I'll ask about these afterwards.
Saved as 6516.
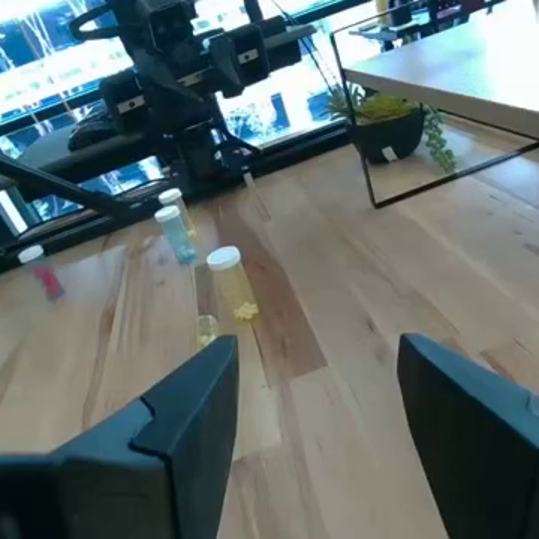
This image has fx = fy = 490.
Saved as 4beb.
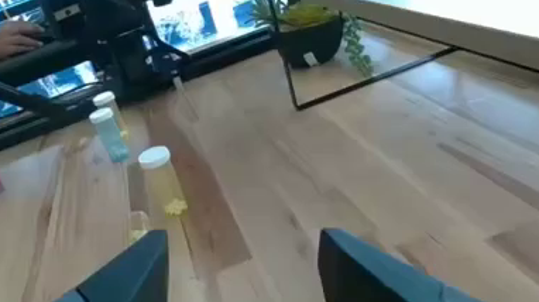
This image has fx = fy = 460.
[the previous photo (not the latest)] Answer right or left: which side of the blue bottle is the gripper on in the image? Right.
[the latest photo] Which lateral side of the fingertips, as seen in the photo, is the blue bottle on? Left.
